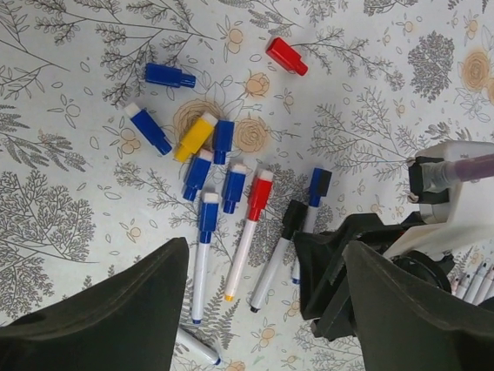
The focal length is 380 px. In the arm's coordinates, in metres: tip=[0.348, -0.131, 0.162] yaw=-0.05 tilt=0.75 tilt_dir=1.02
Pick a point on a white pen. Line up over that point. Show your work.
White pen: at (210, 198)
Going straight down, the gripper lands at: (191, 185)
Gap right in the image: about 0.014 m
Gap up in the image: about -0.011 m
Image right, in the arm's axes = (cos(yaw), sin(yaw)) = (cos(-0.05), sin(-0.05)) = (0.999, -0.050)
Image up, in the arm's axes = (-sin(yaw), cos(yaw)) = (0.050, 0.999)
Move = gap right * image right + gap up * image up = 0.014 * (0.999, -0.050) + (-0.011) * (0.050, 0.999) = (0.013, -0.012) m
Goal = tip + move = (0.348, -0.131) + (0.013, -0.012) = (0.361, -0.143) m
Length of the move = sqrt(0.013^2 + (-0.012)^2) = 0.018 m
Lined up to begin with (within 0.02 m)? 0.018 < 0.02, so yes
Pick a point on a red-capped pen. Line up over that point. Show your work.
Red-capped pen: at (261, 187)
Going straight down, the gripper lands at: (191, 185)
Gap right in the image: about 0.055 m
Gap up in the image: about -0.005 m
Image right, in the arm's axes = (cos(yaw), sin(yaw)) = (cos(-0.05), sin(-0.05)) = (0.999, -0.050)
Image up, in the arm's axes = (-sin(yaw), cos(yaw)) = (0.050, 0.999)
Move = gap right * image right + gap up * image up = 0.055 * (0.999, -0.050) + (-0.005) * (0.050, 0.999) = (0.055, -0.008) m
Goal = tip + move = (0.348, -0.131) + (0.055, -0.008) = (0.403, -0.139) m
Length of the move = sqrt(0.055^2 + (-0.008)^2) = 0.056 m
Lined up to begin with (within 0.02 m)? 0.056 >= 0.02, so no
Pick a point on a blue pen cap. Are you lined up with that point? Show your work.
Blue pen cap: at (163, 75)
Going straight down, the gripper lands at: (191, 185)
Gap right in the image: about -0.015 m
Gap up in the image: about 0.077 m
Image right, in the arm's axes = (cos(yaw), sin(yaw)) = (cos(-0.05), sin(-0.05)) = (0.999, -0.050)
Image up, in the arm's axes = (-sin(yaw), cos(yaw)) = (0.050, 0.999)
Move = gap right * image right + gap up * image up = -0.015 * (0.999, -0.050) + 0.077 * (0.050, 0.999) = (-0.011, 0.078) m
Goal = tip + move = (0.348, -0.131) + (-0.011, 0.078) = (0.337, -0.053) m
Length of the move = sqrt((-0.011)^2 + 0.078^2) = 0.079 m
Lined up (within 0.02 m)? 0.079 >= 0.02, so no
